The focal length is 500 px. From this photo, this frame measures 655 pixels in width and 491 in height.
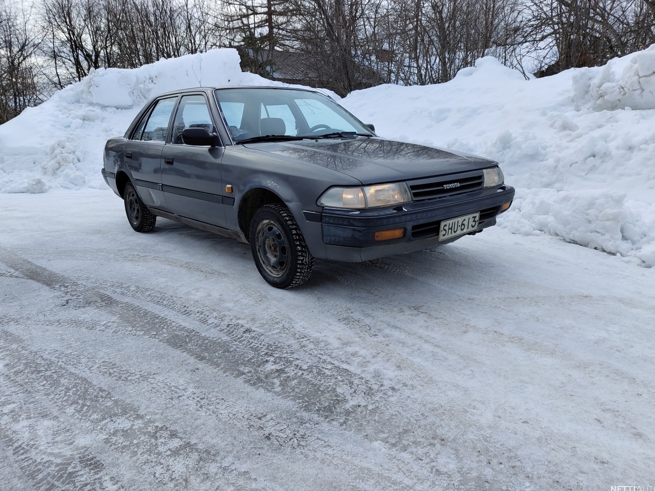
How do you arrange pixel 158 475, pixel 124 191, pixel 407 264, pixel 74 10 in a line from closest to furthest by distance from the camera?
pixel 158 475 → pixel 407 264 → pixel 124 191 → pixel 74 10

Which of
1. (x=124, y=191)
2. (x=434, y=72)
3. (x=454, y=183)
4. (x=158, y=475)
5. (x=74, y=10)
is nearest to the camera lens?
(x=158, y=475)

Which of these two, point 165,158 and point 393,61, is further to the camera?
point 393,61

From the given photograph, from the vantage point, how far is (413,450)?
1992 mm

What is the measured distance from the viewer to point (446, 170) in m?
3.51

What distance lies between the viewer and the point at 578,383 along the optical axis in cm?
243

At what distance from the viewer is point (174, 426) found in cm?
217

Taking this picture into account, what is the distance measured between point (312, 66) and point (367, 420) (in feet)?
44.8

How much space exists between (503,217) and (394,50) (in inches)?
347

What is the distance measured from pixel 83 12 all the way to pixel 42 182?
13633 mm

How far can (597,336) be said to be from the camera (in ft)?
9.53

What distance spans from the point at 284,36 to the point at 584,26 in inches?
361

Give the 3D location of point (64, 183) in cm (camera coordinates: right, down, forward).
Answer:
(-491, -115, 931)

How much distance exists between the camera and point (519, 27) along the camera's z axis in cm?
1142

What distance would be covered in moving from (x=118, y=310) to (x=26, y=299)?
825 mm

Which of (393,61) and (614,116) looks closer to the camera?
(614,116)

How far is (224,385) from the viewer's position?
2492mm

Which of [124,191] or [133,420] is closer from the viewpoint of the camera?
[133,420]

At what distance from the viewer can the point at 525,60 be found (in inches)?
464

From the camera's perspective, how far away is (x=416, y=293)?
12.0 feet

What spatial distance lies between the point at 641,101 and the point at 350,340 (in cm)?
580

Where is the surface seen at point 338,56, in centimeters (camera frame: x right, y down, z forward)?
(29, -511, 1349)

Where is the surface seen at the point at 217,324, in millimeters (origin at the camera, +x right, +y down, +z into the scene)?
(-701, 505, 3181)
